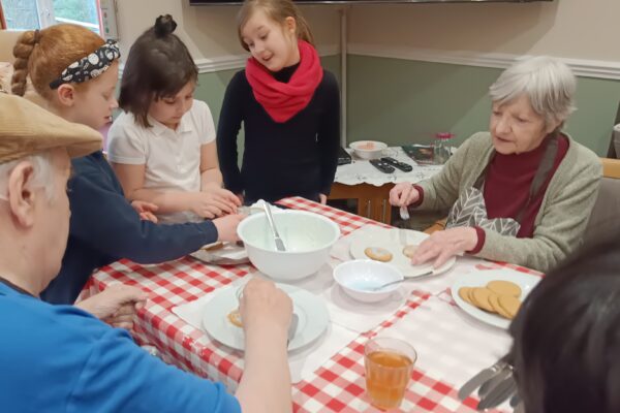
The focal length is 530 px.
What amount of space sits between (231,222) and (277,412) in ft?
2.15

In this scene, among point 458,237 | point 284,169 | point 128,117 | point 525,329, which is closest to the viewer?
point 525,329

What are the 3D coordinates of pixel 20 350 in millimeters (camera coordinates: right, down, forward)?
(-323, 161, 596)

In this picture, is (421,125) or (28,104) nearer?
(28,104)

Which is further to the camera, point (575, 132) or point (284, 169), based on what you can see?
point (575, 132)

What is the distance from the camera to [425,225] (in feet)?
7.77

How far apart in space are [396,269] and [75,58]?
3.05 feet

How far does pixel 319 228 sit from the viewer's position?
4.46ft

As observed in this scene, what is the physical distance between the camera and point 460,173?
182cm

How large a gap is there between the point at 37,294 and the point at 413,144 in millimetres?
3090

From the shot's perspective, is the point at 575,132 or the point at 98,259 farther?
the point at 575,132

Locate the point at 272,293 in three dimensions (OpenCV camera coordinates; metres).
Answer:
(-0.07, 0.17, 1.04)

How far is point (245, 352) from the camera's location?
36.3 inches

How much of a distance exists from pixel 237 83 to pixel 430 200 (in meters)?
0.86

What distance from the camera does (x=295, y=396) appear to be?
34.9 inches

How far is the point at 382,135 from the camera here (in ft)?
12.6

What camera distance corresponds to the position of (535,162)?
1585 millimetres

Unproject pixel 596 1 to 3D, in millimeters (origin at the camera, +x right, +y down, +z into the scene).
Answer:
(1478, -1057, 2754)

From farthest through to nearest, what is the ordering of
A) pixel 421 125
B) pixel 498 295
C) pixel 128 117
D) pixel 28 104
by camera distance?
1. pixel 421 125
2. pixel 128 117
3. pixel 498 295
4. pixel 28 104

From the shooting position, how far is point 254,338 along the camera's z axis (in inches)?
36.5

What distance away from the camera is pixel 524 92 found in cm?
150

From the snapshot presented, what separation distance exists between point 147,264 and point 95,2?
2.63 meters

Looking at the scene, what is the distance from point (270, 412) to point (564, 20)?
283cm
